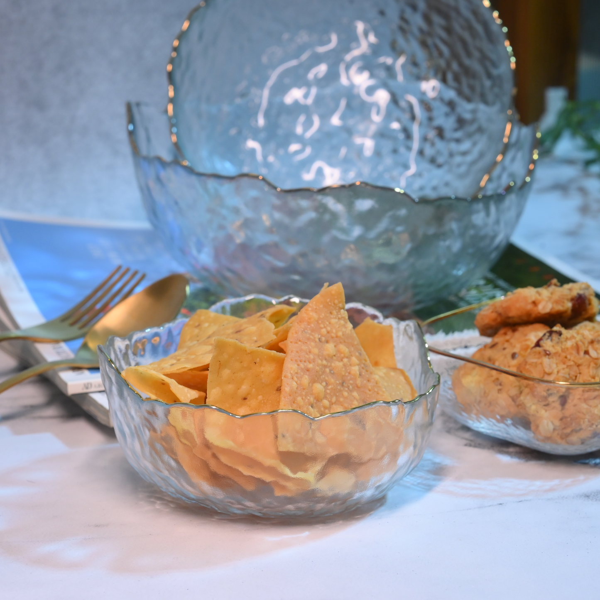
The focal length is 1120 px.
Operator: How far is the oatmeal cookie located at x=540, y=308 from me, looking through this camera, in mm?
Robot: 484
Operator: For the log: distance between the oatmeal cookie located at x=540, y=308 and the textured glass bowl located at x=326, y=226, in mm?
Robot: 137
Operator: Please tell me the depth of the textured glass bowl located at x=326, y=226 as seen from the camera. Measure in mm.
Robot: 578
